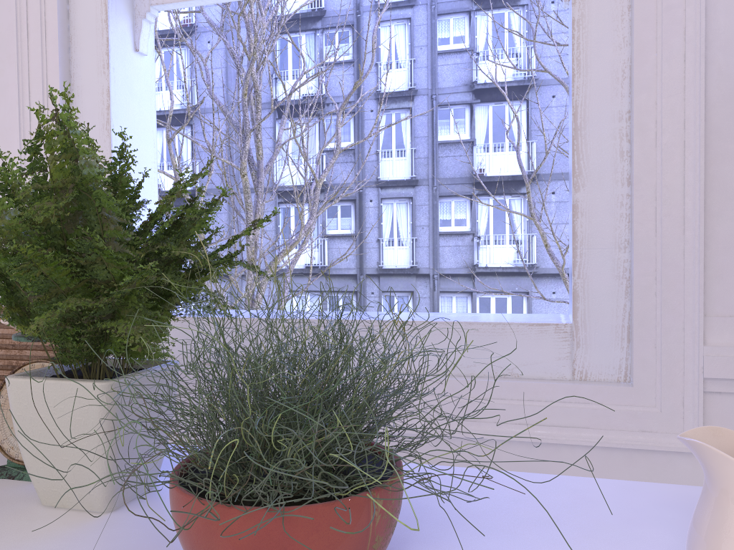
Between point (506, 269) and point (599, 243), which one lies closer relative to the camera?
point (599, 243)

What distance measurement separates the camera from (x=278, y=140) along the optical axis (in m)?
3.56

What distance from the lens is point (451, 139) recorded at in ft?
14.9

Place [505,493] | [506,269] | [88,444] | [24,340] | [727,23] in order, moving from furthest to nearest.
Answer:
[506,269], [727,23], [24,340], [505,493], [88,444]

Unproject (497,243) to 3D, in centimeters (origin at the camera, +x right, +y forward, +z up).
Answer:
(92, 449, 22)

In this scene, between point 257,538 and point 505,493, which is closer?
point 257,538

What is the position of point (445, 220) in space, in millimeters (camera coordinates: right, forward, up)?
(566, 4585, 396)

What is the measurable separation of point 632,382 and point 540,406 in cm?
17

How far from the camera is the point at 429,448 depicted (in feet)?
4.13

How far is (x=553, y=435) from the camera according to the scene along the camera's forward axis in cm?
118

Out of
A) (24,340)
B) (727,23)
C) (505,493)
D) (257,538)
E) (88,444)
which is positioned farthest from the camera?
(727,23)

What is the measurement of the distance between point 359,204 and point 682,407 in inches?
148

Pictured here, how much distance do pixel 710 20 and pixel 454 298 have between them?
354 cm

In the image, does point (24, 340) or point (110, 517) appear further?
point (24, 340)

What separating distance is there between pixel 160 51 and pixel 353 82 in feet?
7.83

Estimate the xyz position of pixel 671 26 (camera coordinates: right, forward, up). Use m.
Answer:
(0.53, 1.11, 0.43)

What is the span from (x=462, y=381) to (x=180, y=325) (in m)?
0.65

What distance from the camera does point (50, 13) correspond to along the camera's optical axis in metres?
1.47

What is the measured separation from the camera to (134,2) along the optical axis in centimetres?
156

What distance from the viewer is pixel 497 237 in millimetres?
4489

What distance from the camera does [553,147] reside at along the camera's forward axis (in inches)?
172

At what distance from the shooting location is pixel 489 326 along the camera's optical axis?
4.11 ft

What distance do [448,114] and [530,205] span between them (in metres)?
2.02
